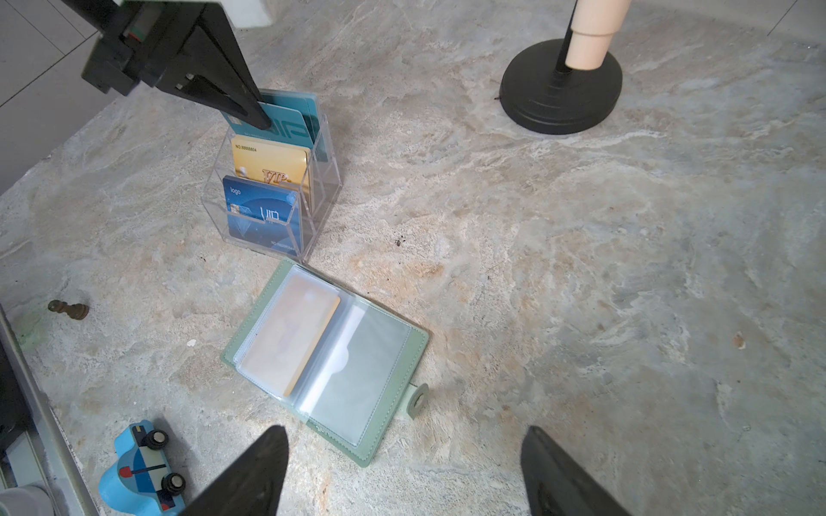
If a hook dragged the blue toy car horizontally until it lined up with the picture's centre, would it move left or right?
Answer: right
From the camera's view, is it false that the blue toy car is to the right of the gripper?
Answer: yes
